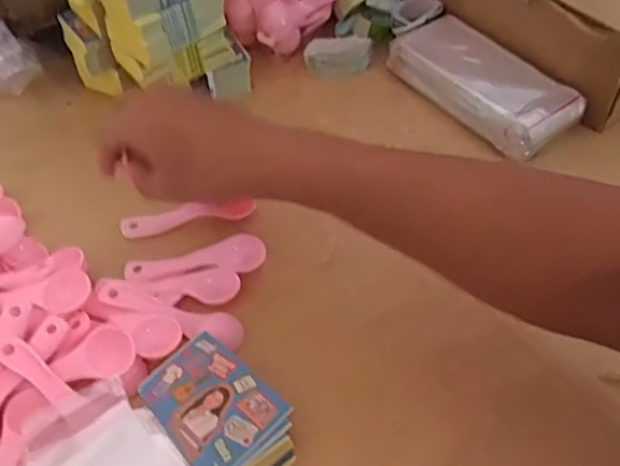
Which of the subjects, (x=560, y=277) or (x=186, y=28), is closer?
(x=560, y=277)

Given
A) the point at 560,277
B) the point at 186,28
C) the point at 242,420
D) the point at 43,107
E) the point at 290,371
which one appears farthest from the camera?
the point at 43,107

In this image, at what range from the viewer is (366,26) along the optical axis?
674 millimetres

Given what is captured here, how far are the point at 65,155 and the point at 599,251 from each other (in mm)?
506

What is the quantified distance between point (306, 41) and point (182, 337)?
15.04 inches

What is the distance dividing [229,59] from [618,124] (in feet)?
1.28

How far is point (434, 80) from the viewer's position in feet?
2.01

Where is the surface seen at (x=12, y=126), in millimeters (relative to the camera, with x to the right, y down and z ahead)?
(-303, -107, 642)

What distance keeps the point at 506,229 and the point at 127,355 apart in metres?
0.27

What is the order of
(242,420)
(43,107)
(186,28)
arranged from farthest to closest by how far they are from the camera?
(43,107) > (186,28) > (242,420)

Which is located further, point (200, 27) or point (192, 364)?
point (200, 27)

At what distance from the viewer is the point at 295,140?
0.39 m

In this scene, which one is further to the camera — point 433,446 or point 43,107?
point 43,107

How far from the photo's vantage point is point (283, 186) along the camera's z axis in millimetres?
401

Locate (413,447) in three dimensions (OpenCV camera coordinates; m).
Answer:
(0.075, 0.154, 0.421)

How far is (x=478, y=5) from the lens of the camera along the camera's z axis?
2.065 ft

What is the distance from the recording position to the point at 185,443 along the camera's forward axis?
384 millimetres

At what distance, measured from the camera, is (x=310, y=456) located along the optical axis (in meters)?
0.41

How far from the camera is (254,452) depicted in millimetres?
379

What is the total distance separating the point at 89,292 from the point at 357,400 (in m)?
0.22

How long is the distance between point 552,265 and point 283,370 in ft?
0.69

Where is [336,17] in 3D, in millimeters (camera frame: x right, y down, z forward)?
(31, -244, 717)

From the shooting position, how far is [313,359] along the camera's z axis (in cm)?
44.9
